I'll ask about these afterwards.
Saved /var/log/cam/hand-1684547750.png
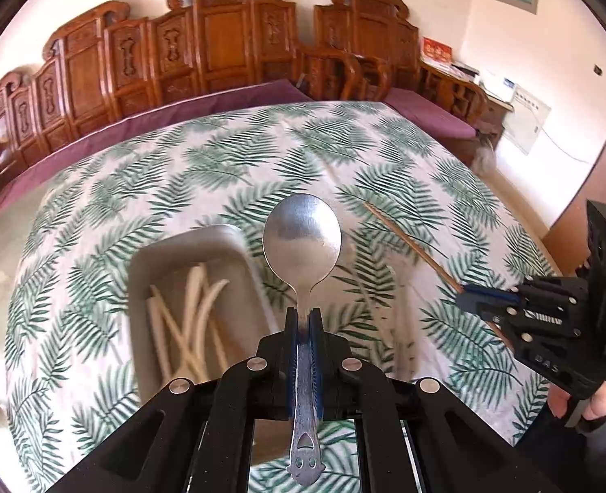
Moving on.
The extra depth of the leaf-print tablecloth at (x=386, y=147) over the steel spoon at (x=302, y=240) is 0.31 metres.
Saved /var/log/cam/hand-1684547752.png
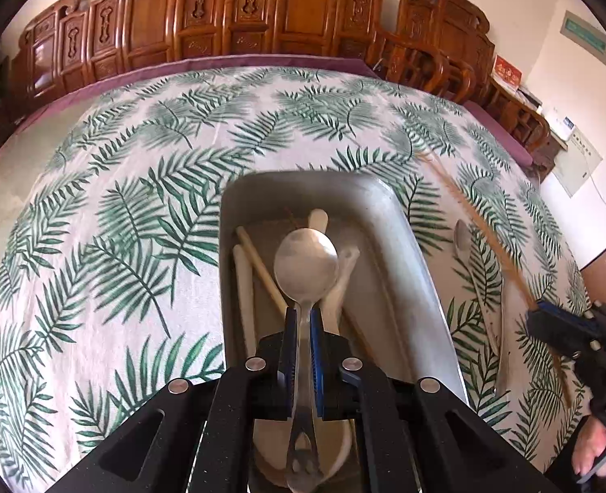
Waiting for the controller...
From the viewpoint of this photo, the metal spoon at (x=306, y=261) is 0.15 metres away.
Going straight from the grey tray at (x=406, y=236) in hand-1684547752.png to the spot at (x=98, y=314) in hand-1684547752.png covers 0.24 metres.
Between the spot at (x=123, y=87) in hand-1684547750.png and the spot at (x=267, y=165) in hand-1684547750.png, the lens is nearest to the spot at (x=267, y=165) in hand-1684547750.png.
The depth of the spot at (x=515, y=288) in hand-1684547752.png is 0.21 metres.
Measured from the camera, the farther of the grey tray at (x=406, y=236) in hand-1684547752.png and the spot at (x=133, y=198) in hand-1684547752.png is the spot at (x=133, y=198) in hand-1684547752.png.
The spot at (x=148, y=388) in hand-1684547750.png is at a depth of 0.15 metres.
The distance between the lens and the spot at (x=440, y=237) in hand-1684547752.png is 0.23 metres.
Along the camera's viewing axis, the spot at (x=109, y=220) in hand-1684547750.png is 0.30 metres out.
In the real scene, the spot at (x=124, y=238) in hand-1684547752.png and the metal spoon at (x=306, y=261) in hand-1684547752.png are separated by 0.16 metres, point to point.
